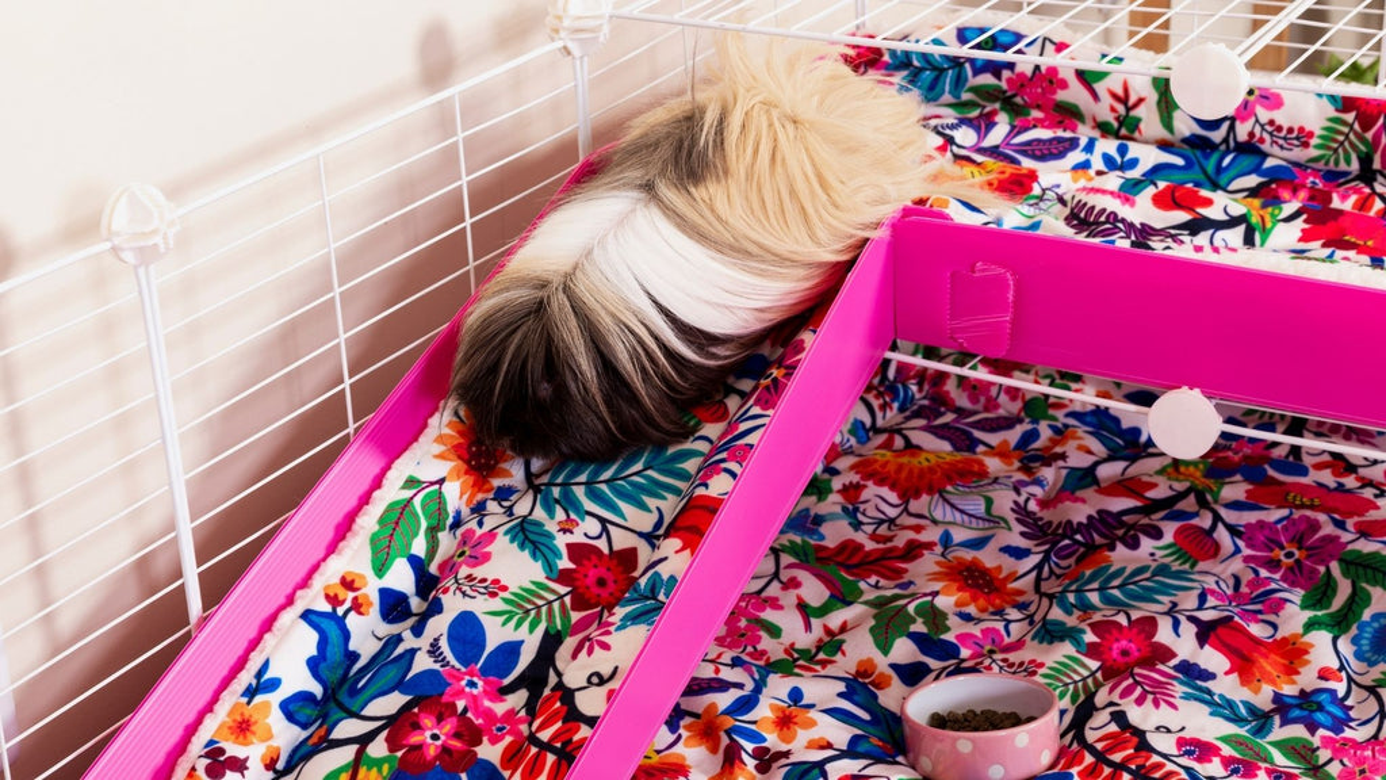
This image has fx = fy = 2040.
The overall length of the pink ceramic bowl seen at (x=983, y=745) works out to nine centimetres.
In this image, the depth of the pink ceramic bowl seen at (x=983, y=745) is roughly one hundred nineteen centimetres.
Side to side, the width of the white plastic clip seen at (x=1209, y=80) is about five centimetres.
